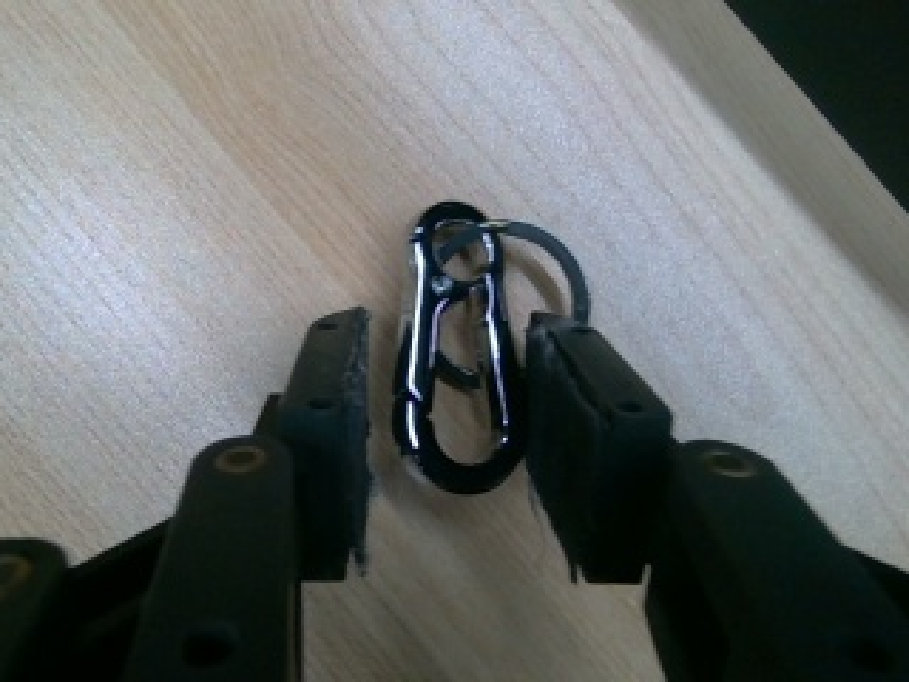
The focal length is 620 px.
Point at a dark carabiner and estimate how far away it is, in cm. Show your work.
Pixel: (467, 478)
Edges: (402, 345), (512, 350)
Span in pixels = sqrt((512 - 402)^2 + (350 - 345)^2) = 110 px
True span: about 1.7 cm
Distance = focal length * true span / span in pixels = 620 * 1.7 / 110 = 9.6 cm
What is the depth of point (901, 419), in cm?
11.3
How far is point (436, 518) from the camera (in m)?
0.11
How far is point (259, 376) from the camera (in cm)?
11.1
